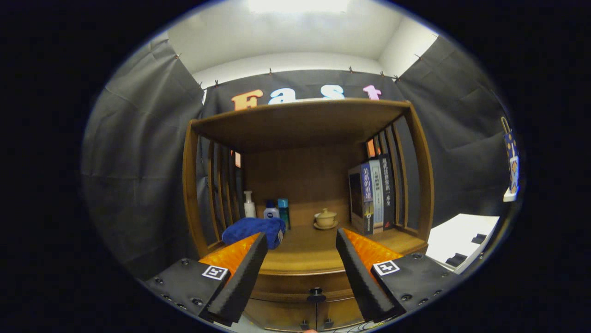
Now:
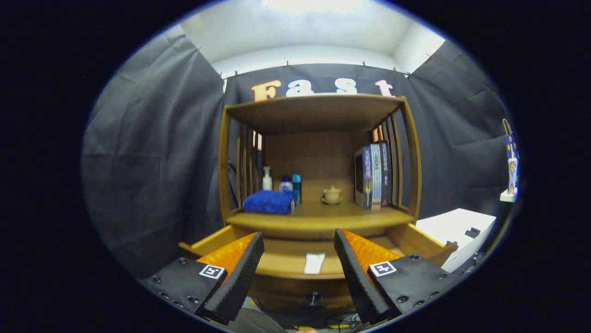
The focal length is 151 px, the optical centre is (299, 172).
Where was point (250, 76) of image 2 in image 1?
[231, 86]
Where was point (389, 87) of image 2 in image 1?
[378, 92]
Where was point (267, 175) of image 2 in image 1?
[248, 201]
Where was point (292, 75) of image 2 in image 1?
[274, 84]
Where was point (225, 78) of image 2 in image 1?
[205, 89]
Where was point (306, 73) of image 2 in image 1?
[290, 81]
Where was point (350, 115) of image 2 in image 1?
[344, 126]
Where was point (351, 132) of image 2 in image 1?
[343, 146]
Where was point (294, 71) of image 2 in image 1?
[277, 80]
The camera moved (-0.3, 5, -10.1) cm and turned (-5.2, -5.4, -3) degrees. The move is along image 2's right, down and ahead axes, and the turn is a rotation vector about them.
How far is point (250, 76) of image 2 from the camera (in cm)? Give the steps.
In image 1: (231, 86)
Lens distortion: too large to triangulate
Estimated depth ≈ 117.3 cm
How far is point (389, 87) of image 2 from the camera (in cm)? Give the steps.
In image 1: (378, 92)
Lens distortion: too large to triangulate
Estimated depth ≈ 95.6 cm
